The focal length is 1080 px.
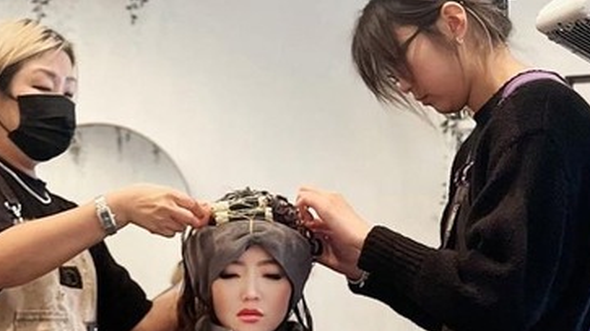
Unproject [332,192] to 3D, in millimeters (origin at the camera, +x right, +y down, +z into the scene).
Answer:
(25, 18, 726)

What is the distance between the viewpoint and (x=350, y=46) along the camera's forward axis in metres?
0.74

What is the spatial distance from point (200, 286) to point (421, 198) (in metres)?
0.16

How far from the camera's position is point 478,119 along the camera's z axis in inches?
28.0

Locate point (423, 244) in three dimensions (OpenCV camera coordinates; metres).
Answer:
(0.08, 0.05, 0.70)

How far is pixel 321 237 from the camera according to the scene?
2.35ft

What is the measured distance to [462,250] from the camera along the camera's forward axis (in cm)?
68

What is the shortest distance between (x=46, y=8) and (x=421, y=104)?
278 millimetres

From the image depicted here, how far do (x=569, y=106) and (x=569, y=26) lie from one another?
50 millimetres

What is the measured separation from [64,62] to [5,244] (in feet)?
0.47

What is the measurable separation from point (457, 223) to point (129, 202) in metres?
0.22

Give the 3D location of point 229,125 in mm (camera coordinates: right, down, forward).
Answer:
(-45, -28, 750)

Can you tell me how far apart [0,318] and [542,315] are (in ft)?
1.14

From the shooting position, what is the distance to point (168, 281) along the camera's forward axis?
72 centimetres

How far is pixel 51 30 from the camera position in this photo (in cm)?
77

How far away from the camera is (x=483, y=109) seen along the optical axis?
71 cm

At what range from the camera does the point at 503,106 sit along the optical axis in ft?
2.30

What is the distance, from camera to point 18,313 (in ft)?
2.31
